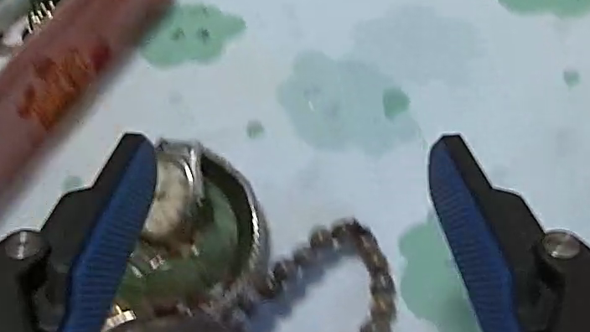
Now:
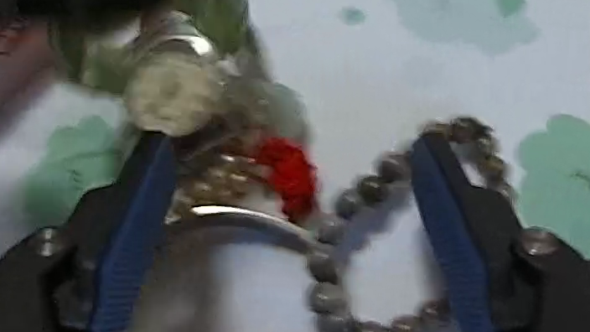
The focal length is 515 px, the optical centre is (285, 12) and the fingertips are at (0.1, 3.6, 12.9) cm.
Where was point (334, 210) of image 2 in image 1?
[240, 306]
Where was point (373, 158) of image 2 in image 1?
[271, 261]
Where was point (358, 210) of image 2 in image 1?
[260, 305]
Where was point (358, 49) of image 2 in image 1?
[258, 162]
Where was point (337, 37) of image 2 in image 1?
[240, 151]
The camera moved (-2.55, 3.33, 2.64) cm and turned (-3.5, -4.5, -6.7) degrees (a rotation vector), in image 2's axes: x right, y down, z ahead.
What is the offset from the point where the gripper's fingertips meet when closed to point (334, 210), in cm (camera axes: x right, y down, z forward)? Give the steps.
Same point in image 1: (240, 306)
Lens distortion: too large to triangulate
Depth ≈ 12.9 cm
Right of the camera ≈ 1.3 cm
Down from the camera ≈ 5.3 cm
From the fingertips = (right, down, depth) - fingertips = (1.3, 5.3, 12.9) - (0.1, 3.6, 12.9) = (1.2, 1.7, 0.0) cm
Between the fingers? maybe
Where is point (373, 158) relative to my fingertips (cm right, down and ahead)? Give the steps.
Same point in image 1: (271, 261)
Lens distortion: too large to triangulate
Depth ≈ 14.5 cm
Right of the camera ≈ 2.6 cm
Down from the camera ≈ 4.3 cm
From the fingertips = (right, down, depth) - fingertips = (2.6, 4.3, 14.5) - (0.1, 3.6, 12.9) = (2.5, 0.7, 1.6) cm
Between the fingers? maybe
